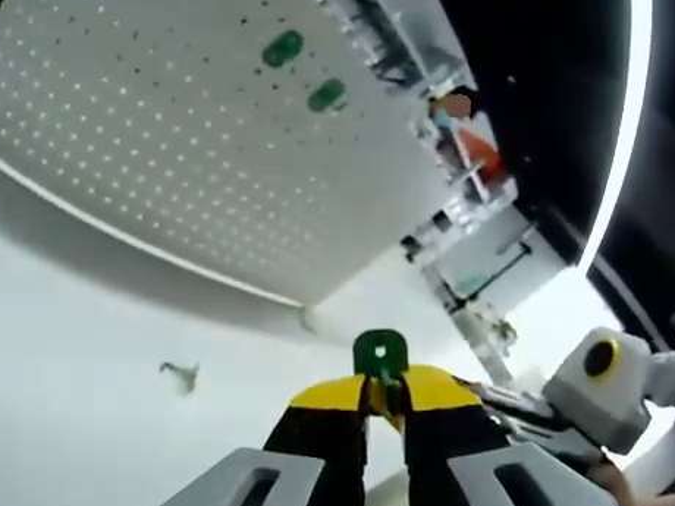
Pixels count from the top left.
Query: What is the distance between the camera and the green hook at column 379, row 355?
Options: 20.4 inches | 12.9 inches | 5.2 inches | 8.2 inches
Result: 5.2 inches
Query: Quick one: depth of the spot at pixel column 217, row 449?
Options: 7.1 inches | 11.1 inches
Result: 11.1 inches
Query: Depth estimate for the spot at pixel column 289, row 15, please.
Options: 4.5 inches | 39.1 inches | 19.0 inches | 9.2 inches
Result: 9.2 inches
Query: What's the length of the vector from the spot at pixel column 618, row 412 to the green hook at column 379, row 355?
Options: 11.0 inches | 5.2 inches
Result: 5.2 inches
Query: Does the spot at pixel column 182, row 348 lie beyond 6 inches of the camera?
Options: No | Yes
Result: Yes
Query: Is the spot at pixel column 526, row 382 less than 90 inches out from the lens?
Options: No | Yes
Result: No
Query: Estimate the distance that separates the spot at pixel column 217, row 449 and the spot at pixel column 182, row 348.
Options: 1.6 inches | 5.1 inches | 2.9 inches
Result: 5.1 inches
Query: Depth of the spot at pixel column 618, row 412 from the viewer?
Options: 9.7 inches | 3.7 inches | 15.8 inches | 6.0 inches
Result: 3.7 inches
